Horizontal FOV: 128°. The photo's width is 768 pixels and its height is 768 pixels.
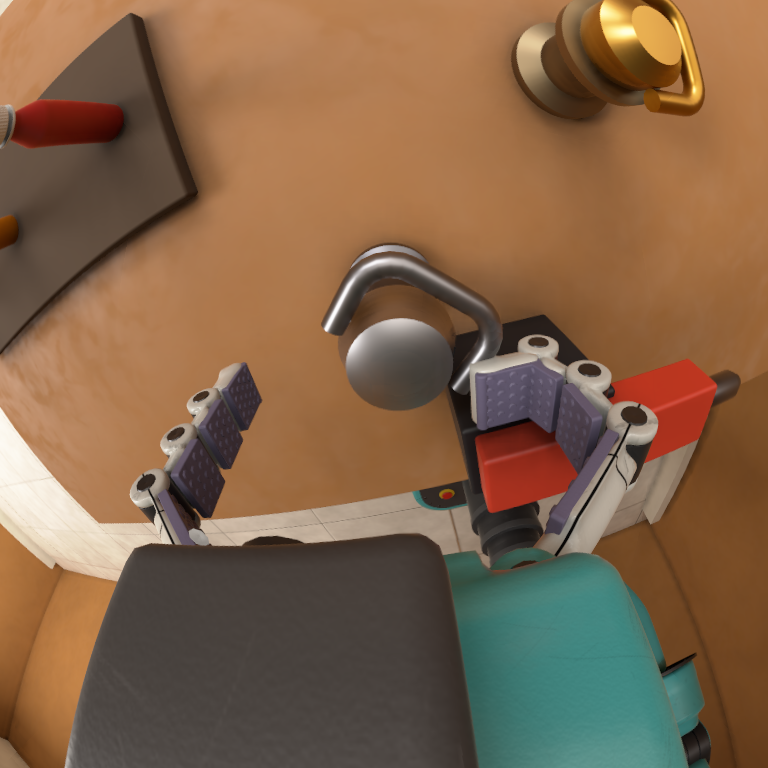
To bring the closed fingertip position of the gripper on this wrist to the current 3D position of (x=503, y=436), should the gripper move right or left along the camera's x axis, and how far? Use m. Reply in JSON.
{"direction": "right", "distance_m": 0.054}

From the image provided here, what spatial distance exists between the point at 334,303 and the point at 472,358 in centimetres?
4.8

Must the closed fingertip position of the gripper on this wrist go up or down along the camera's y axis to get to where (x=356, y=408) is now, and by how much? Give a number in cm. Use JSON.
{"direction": "down", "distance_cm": 2.5}

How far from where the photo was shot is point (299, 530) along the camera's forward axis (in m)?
1.556

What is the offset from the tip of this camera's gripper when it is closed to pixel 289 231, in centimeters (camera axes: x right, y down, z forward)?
(-4.1, -6.9, 1.1)

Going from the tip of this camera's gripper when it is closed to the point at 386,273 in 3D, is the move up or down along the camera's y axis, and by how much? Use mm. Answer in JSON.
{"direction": "up", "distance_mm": 22}

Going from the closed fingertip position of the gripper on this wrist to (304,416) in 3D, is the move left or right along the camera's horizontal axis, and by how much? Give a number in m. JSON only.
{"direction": "left", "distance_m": 0.046}

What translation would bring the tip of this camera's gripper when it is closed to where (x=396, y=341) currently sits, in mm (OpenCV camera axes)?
(11, -3, -49)

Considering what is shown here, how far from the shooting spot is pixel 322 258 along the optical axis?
0.556ft

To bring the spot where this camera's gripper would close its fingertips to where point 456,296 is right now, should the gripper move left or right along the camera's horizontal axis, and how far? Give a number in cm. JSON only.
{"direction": "right", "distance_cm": 2.9}

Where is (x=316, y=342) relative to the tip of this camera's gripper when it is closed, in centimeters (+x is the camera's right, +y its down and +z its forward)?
(-3.2, -1.5, 4.8)

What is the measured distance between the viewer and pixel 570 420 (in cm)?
9.0

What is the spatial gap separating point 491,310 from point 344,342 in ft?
0.163

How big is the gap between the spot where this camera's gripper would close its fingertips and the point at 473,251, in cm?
8.4

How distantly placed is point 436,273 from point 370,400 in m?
0.046

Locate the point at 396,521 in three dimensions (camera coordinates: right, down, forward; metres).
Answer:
(0.058, 0.637, 1.509)

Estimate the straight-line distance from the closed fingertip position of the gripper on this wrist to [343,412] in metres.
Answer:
0.084

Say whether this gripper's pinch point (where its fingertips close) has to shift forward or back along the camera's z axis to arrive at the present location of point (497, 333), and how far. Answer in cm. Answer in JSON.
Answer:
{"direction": "back", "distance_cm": 4.5}

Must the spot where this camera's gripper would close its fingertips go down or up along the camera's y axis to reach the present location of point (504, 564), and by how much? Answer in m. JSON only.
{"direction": "down", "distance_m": 0.041}

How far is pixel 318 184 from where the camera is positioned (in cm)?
14.8
